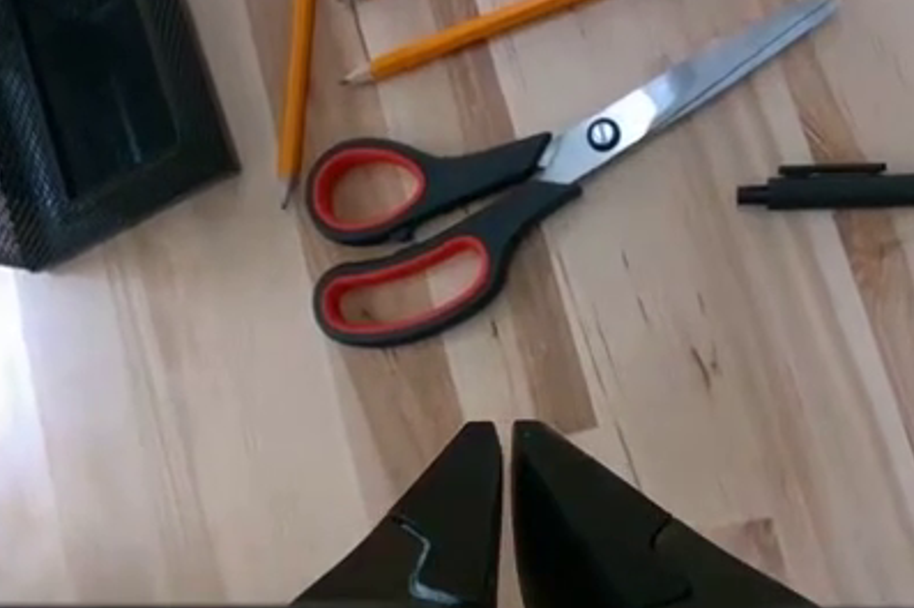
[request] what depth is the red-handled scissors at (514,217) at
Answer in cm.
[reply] 24.8 centimeters
